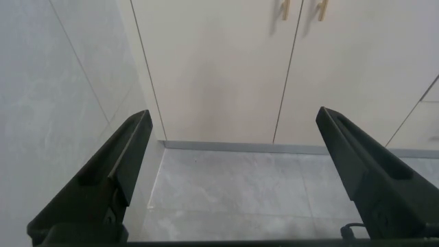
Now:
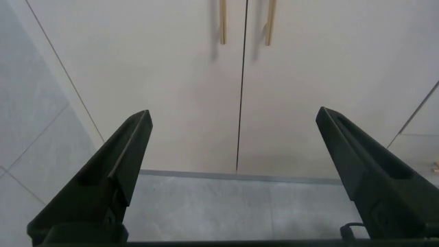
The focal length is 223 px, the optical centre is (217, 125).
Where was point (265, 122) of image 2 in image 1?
[305, 92]
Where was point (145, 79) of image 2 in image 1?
[210, 53]
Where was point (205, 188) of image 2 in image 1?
[241, 159]
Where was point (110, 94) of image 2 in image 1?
[177, 66]
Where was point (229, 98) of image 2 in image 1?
[278, 70]
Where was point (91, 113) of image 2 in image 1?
[156, 85]
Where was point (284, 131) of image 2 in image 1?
[320, 101]
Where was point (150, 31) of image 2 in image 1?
[223, 10]
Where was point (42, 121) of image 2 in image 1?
[124, 87]
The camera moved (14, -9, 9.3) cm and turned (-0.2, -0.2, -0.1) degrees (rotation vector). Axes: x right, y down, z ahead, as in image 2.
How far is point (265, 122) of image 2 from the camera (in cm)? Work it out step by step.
In image 1: (305, 92)
Lens distortion: small
Corrected for the turn = (305, 92) rotated by (0.2, 0.2, 0.1) degrees = (306, 91)
Parallax in x = 306 − 265 = 41 px
Pixels from centre = 306 − 217 = 89 px
Depth = (focal length × move right − pixels from centre × move ahead) / parallax = (223 × 14 − 89 × 9.3) / 41 = (3122 − 827.7) / 41 = 2294.3 / 41 = 56.0 cm
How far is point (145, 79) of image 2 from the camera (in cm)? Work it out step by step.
In image 1: (210, 53)
Lens distortion: small
Corrected for the turn = (210, 53) rotated by (0.2, 0.2, 0.1) degrees = (211, 52)
Parallax in x = 211 − 145 = 66 px
Pixels from centre = 211 − 217 = -6 px
Depth = (focal length × move right − pixels from centre × move ahead) / parallax = (223 × 14 − (-6) × 9.3) / 66 = (3122 − (-55.8)) / 66 = 3177.8 / 66 = 48.1 cm
